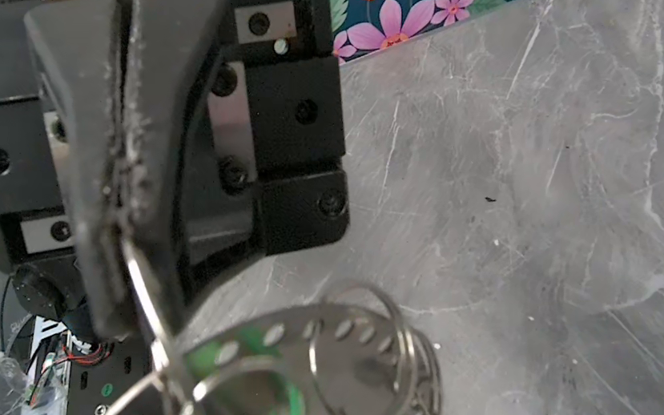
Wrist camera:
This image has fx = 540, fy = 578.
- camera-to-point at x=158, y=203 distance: 6.8 cm
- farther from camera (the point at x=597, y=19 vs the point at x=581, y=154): the point at x=597, y=19
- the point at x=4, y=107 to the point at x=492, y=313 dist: 38.7 cm
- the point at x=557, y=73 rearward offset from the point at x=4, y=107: 47.0 cm
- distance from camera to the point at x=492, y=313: 43.7 cm
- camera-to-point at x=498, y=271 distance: 45.8 cm
